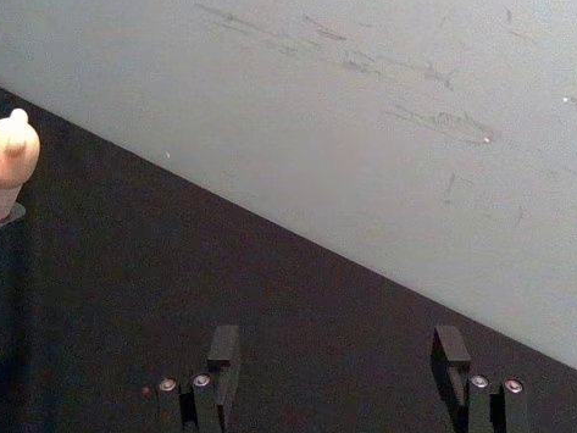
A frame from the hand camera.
Query: Distance of the spot at (412, 427) from the lens? (in m)
Result: 0.304
Query: What distance separates the spot at (106, 421) from the camera? (in m)
Result: 0.257
Query: What's the length of the vector from the spot at (90, 323) to the spot at (282, 415)? (in m)
Result: 0.127
Query: am i right that the spot at (81, 33) is further from camera than the spot at (90, 323)
Result: Yes
Query: Looking at this photo, what's the depth of the spot at (209, 85)? (in m)
Result: 0.433
